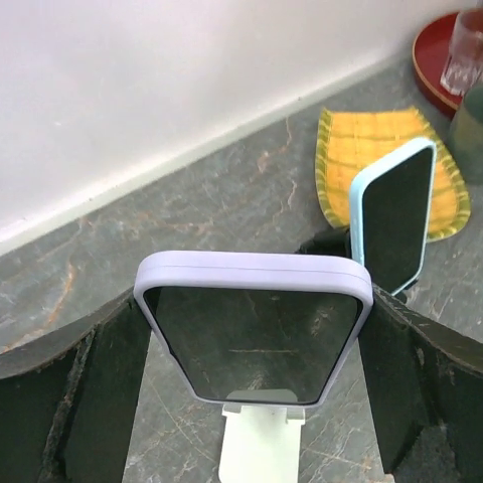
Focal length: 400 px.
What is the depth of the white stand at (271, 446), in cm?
34.4
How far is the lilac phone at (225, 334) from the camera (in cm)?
14.5
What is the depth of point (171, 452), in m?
0.34
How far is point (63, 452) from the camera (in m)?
0.08
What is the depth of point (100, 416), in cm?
9.5
